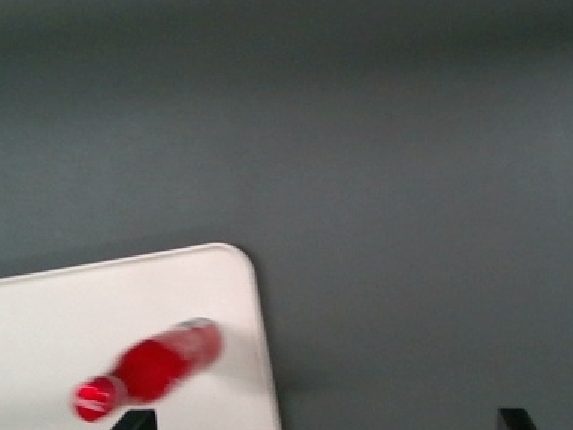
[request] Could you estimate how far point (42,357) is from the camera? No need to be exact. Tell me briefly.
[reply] Measured from the camera, point (42,357) is 61 cm away.
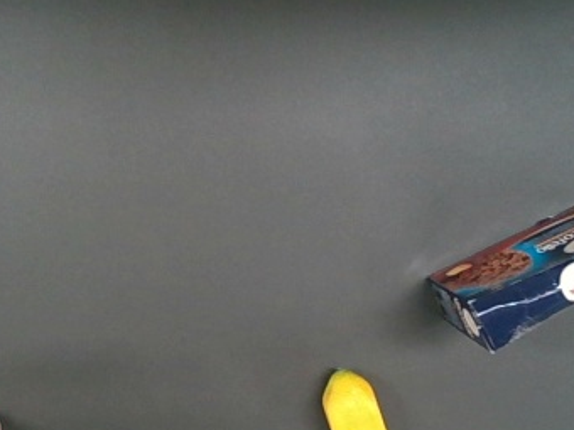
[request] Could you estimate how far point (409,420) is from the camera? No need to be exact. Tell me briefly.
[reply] Measured from the camera, point (409,420) is 60 cm away.
